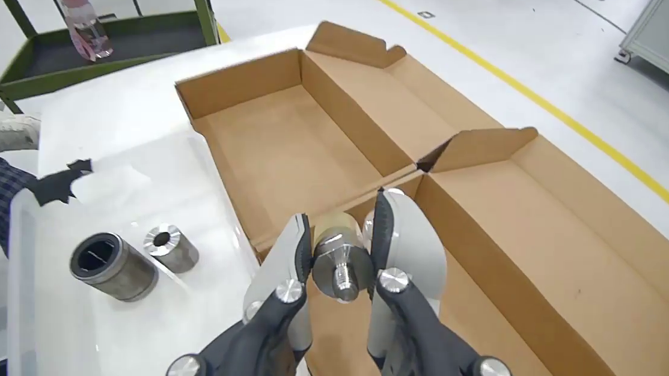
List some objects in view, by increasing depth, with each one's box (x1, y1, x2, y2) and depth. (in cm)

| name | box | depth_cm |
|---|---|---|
| small metal cylinder | [70, 232, 158, 302] | 29.8 |
| small metal cylinder | [143, 223, 199, 274] | 31.2 |
| open cardboard box | [176, 22, 498, 254] | 47.8 |

